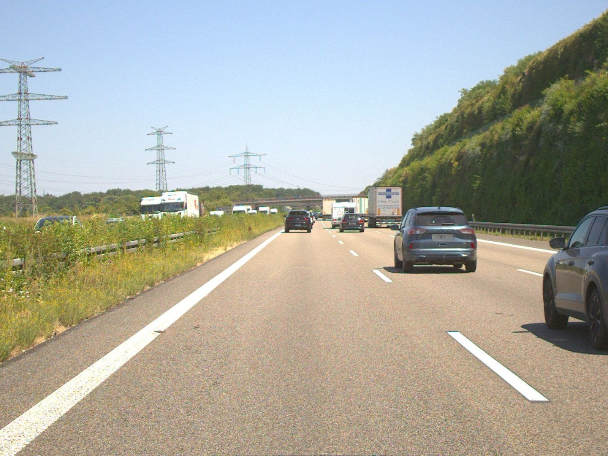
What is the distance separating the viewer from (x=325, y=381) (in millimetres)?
11723

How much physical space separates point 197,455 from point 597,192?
68394 millimetres

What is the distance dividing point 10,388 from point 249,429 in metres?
2.94

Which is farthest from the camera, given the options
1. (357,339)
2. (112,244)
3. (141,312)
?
(112,244)

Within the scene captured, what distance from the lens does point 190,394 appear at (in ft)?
35.7

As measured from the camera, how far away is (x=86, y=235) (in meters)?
25.3

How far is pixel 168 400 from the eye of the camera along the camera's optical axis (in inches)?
417

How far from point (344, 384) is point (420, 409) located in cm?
153

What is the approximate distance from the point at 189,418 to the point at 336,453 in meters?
1.74

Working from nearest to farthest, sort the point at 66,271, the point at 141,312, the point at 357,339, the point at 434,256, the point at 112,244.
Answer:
the point at 357,339 < the point at 141,312 < the point at 66,271 < the point at 112,244 < the point at 434,256

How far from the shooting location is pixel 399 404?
1033 cm

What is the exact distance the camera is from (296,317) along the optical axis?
1875 cm

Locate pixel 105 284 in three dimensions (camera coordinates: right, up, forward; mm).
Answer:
(-3484, -992, 22835)

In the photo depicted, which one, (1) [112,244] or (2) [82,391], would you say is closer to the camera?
(2) [82,391]

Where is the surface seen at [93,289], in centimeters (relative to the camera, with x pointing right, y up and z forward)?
(-347, -101, 2150)

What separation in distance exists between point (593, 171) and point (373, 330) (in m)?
60.8

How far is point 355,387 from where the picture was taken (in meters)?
11.4

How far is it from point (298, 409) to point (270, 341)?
17.3ft

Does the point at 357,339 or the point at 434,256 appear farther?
the point at 434,256

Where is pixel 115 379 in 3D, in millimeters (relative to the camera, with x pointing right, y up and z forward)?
(-1711, -1369, 11830)

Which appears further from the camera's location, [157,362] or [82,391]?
[157,362]

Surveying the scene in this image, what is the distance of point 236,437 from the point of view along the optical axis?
8736 millimetres

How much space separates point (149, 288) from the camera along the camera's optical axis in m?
24.1
